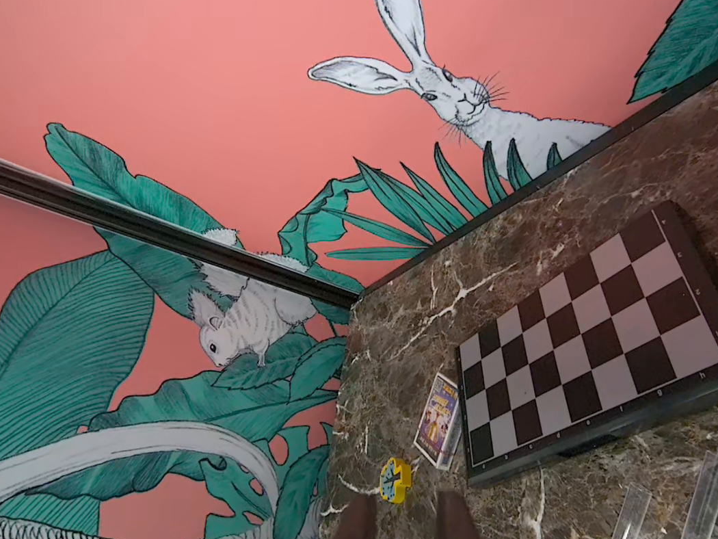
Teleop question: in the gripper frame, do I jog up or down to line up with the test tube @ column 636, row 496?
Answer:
down
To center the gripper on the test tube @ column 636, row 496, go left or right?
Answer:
right
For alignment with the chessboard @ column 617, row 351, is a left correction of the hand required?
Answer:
No
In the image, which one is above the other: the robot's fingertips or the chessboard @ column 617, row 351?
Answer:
The chessboard @ column 617, row 351
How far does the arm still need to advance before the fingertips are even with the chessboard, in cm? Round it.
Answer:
23
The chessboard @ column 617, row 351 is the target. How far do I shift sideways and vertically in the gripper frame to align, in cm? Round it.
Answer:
17 right, 15 down
